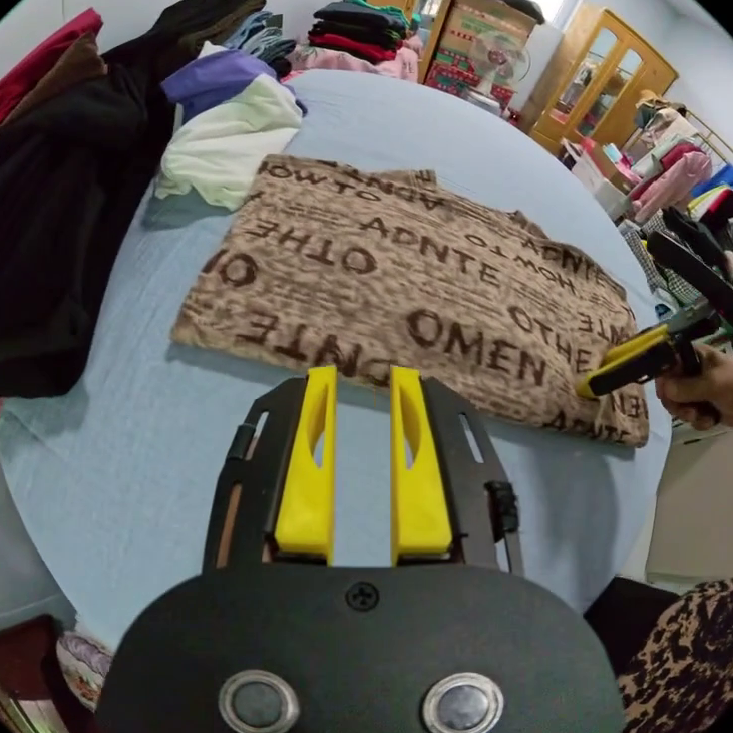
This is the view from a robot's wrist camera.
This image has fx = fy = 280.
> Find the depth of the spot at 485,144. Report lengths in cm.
about 54 cm
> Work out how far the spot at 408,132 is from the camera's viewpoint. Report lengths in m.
about 0.48 m
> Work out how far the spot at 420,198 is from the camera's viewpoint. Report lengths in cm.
about 38 cm
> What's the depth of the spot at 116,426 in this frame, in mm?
about 217 mm
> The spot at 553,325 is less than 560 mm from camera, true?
yes
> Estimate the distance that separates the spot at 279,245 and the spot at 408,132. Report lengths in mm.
about 458 mm
